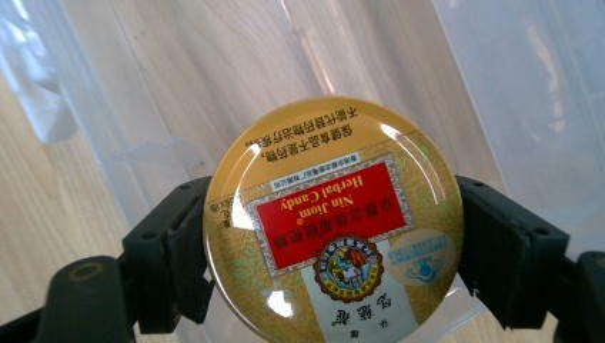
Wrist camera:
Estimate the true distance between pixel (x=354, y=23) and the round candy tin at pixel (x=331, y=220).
17.8 cm

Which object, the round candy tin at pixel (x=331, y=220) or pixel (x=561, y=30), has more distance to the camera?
pixel (x=561, y=30)

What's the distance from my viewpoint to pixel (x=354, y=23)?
21.2 cm

